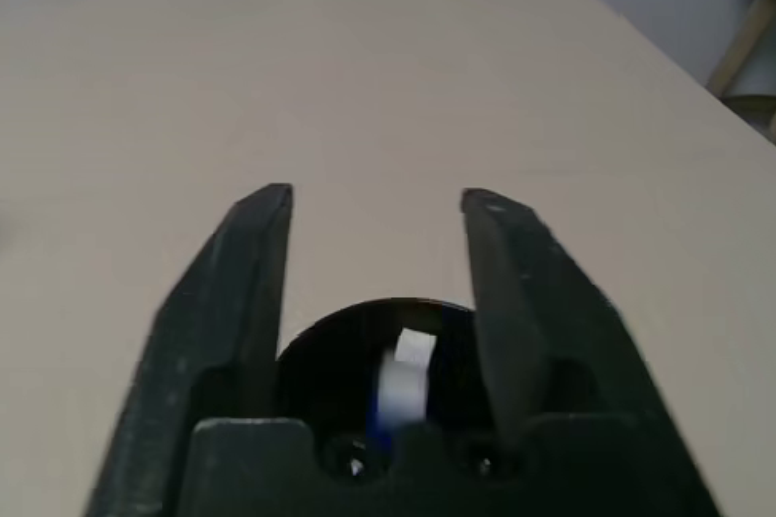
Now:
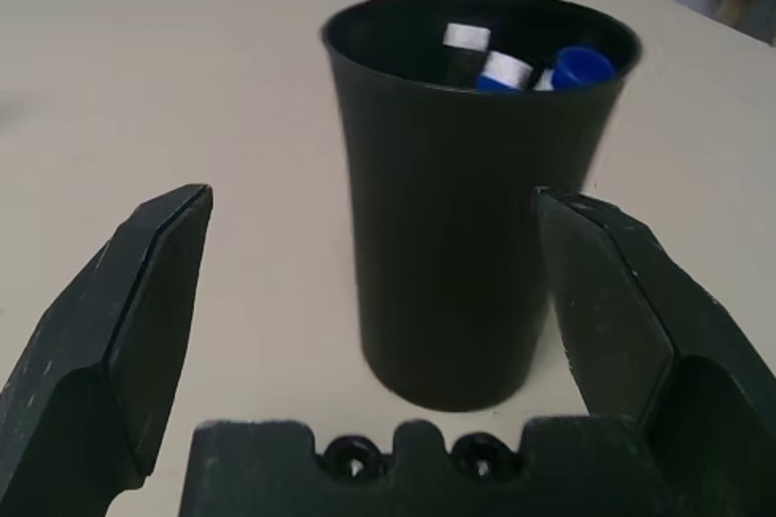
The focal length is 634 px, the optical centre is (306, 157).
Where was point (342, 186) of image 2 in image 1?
hidden
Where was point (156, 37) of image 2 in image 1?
[148, 123]
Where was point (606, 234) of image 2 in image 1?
on the gripper
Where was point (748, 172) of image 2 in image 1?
[732, 356]
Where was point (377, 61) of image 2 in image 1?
[320, 379]
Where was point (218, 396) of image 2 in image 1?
out of view
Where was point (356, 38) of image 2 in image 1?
[296, 370]
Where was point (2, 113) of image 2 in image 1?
out of view
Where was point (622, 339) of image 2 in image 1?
on the gripper
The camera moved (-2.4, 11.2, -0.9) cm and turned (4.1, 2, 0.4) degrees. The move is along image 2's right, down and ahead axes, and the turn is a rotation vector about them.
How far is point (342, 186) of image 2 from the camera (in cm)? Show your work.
Same point in image 1: hidden, so can't triangulate
Depth by eye ≈ 32.0 cm
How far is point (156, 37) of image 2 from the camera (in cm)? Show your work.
Same point in image 1: (148, 123)
Lens distortion: small
With the camera's turn undone = (148, 123) rotated by (-4.1, -2, -0.4) degrees = (124, 169)
Disparity in y = 169 - 37 = 132 px
Pixels from centre = 169 - 157 = 12 px
Depth = (focal length · move down - pixels from centre · move ahead) / disparity = (634 · 11.2 - 12 · (-0.9)) / 132 = (7100.8 - (-10.8)) / 132 = 7111.6 / 132 = 53.9 cm
